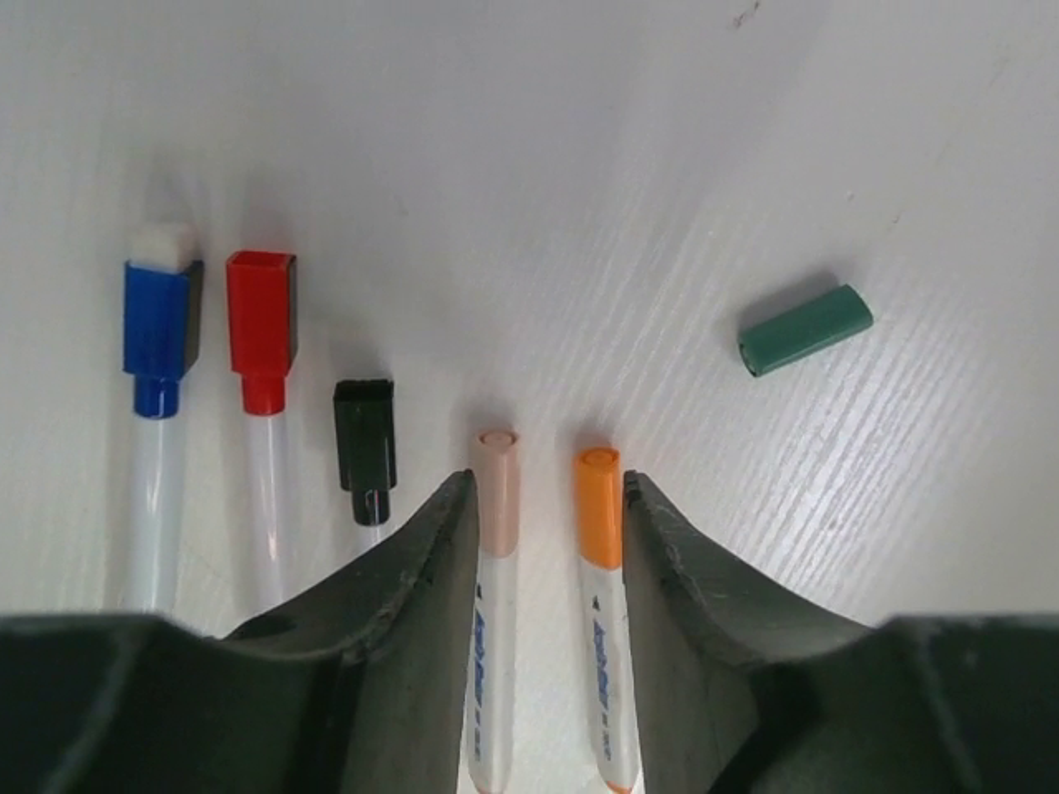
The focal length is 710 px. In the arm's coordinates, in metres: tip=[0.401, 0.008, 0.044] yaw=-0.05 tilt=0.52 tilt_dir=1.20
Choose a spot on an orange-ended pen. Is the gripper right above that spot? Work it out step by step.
Orange-ended pen: pixel (596, 463)
Where the gripper would land: (529, 426)
Error right in the image ≈ 0.017 m
Error up in the image ≈ -0.010 m
Image right, in the arm's axes = (cos(yaw), sin(yaw)) = (cos(-0.05), sin(-0.05)) = (0.999, -0.050)
Image up, in the arm's axes = (-sin(yaw), cos(yaw)) = (0.050, 0.999)
Move = error right × image right + error up × image up = 0.017 × (0.999, -0.050) + (-0.010) × (0.050, 0.999) = (0.016, -0.011) m
Target = tip + move = (0.401, 0.008) + (0.016, -0.011) = (0.417, -0.003) m
Length of the move = √(0.016² + (-0.011)²) = 0.019 m
Lined up (within 0.02 m)? 0.019 < 0.02, so yes
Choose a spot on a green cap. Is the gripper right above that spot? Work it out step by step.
Green cap: pixel (829, 318)
Where the gripper would land: (529, 426)
Error right in the image ≈ 0.073 m
Error up in the image ≈ 0.026 m
Image right, in the arm's axes = (cos(yaw), sin(yaw)) = (cos(-0.05), sin(-0.05)) = (0.999, -0.050)
Image up, in the arm's axes = (-sin(yaw), cos(yaw)) = (0.050, 0.999)
Move = error right × image right + error up × image up = 0.073 × (0.999, -0.050) + 0.026 × (0.050, 0.999) = (0.074, 0.022) m
Target = tip + move = (0.401, 0.008) + (0.074, 0.022) = (0.475, 0.030) m
Length of the move = √(0.074² + 0.022²) = 0.077 m
Lined up (within 0.02 m)? 0.077 ≥ 0.02, so no
